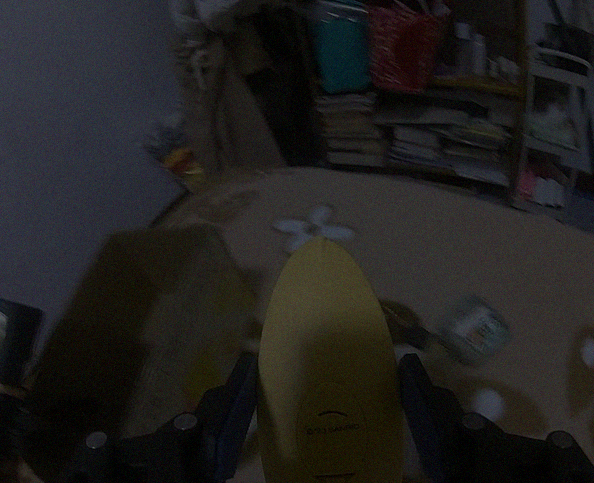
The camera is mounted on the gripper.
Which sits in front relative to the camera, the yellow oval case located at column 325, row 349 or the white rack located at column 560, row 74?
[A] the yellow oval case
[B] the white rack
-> A
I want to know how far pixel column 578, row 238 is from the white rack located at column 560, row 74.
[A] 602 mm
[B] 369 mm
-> A
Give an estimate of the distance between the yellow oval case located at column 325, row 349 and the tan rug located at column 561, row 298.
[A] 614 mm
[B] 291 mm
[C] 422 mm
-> B
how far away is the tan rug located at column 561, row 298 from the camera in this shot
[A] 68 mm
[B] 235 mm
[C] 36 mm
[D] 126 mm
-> B
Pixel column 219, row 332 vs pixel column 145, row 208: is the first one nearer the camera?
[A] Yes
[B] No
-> A
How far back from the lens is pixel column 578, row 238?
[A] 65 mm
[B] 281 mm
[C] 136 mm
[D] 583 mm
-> B
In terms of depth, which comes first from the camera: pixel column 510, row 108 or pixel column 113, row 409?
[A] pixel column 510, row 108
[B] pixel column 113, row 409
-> B
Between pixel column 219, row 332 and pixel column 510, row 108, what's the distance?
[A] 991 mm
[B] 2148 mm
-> A
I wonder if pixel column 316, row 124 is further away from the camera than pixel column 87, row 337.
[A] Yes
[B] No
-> A
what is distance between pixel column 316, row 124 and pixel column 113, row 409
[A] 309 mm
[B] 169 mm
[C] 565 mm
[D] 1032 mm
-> D
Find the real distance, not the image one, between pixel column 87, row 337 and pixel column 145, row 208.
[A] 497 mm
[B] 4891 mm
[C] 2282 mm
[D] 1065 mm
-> D
